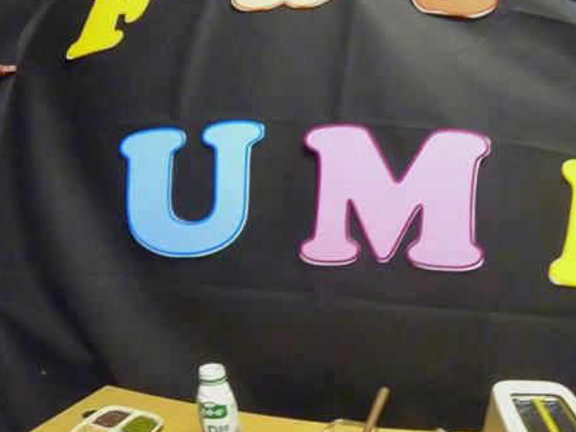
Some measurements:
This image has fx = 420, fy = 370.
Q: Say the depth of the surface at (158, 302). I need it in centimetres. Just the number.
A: 90.1
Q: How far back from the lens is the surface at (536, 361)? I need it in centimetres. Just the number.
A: 72.2
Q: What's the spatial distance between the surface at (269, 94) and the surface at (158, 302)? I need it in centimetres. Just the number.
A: 57.1
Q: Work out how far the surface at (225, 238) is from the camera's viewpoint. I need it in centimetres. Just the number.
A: 87.3
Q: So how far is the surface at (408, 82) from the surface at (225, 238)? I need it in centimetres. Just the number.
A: 53.6
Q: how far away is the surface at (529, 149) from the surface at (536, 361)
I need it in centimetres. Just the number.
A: 53.3
